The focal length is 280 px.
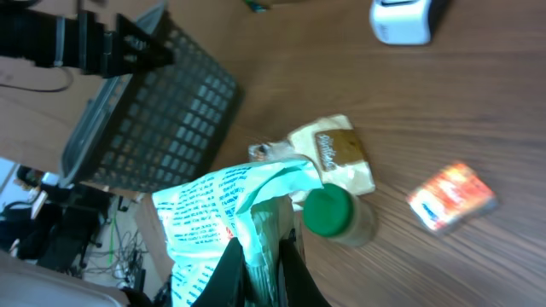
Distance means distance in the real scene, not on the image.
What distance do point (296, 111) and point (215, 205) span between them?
488 mm

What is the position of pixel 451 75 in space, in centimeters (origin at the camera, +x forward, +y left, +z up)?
(39.0, -25.8, 10.9)

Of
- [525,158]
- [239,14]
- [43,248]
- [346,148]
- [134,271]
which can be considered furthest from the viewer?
[43,248]

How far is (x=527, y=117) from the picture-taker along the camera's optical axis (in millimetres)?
312

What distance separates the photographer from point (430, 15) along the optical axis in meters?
0.402

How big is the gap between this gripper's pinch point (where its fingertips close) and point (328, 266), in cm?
34.0

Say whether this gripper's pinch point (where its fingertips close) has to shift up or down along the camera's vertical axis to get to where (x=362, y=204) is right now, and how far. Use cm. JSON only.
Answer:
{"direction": "down", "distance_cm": 3.3}

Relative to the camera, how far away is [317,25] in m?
0.657

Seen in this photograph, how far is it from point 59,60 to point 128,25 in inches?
3.46

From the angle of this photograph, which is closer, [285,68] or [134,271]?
[285,68]

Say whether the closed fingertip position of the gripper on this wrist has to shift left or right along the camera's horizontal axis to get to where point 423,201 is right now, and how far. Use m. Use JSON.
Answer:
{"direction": "right", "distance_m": 0.181}

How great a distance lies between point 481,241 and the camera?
295mm

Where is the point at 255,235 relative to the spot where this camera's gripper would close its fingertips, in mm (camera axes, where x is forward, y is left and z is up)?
(-14, 4, 10)

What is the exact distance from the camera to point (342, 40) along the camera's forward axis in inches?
22.64

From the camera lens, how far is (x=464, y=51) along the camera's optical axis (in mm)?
391

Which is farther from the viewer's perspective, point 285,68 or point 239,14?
point 239,14

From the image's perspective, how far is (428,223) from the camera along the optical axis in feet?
1.030

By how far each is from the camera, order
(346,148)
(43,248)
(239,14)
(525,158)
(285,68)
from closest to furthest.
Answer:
1. (525,158)
2. (346,148)
3. (285,68)
4. (239,14)
5. (43,248)

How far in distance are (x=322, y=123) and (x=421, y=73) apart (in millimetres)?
166

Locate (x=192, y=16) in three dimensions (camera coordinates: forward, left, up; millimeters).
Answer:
(956, 272, 472)

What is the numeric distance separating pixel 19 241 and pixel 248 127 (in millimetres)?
3337

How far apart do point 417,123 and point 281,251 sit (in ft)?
1.252

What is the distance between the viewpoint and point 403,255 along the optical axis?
34.0cm

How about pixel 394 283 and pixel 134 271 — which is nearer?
pixel 394 283

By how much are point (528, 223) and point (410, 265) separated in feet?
0.408

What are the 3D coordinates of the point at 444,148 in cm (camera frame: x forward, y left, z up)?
(35.7, -22.7, 0.5)

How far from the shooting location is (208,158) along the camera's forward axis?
716 mm
